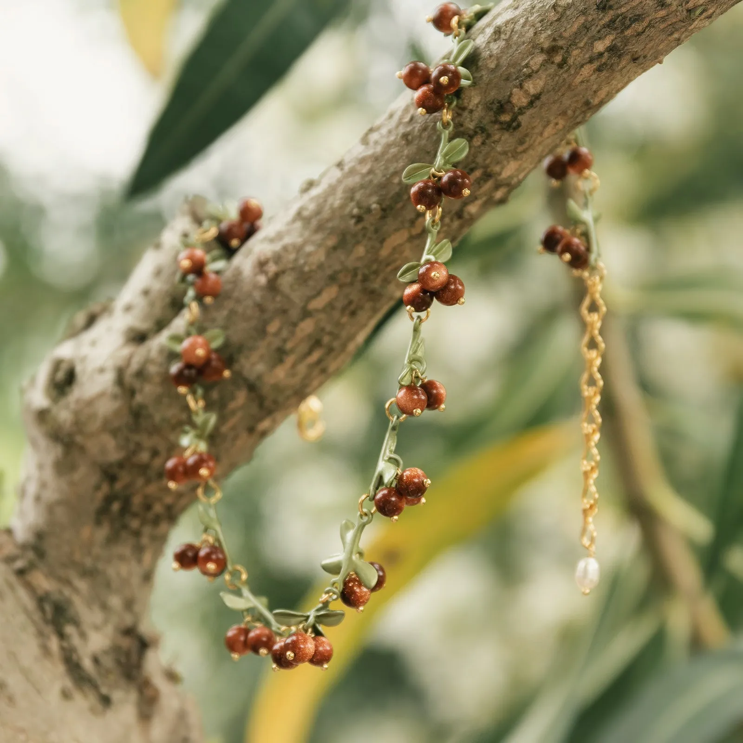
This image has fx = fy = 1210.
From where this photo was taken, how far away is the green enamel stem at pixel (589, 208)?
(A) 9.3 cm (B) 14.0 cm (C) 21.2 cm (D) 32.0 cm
C
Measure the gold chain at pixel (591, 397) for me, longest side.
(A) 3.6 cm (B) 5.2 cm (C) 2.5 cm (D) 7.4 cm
B
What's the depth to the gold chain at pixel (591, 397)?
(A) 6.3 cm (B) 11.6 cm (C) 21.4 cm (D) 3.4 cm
C
